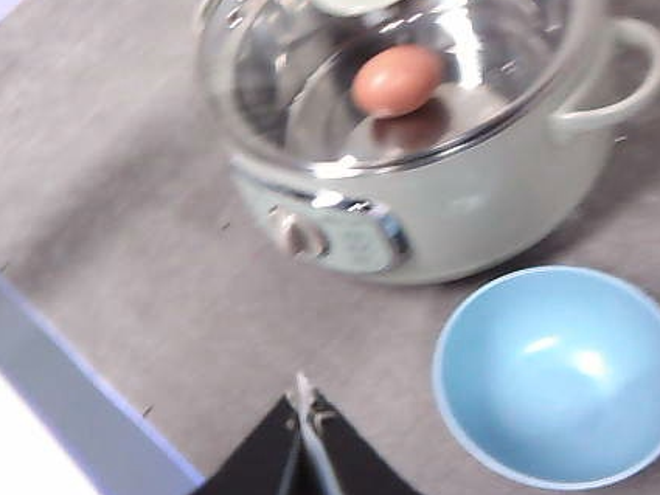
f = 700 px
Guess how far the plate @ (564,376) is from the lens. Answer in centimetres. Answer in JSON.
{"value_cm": 39}

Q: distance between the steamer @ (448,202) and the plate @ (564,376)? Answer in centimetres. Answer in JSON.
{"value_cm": 12}

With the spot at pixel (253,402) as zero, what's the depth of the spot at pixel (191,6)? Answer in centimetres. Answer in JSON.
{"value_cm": 27}

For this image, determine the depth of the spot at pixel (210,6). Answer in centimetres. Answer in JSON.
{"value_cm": 48}

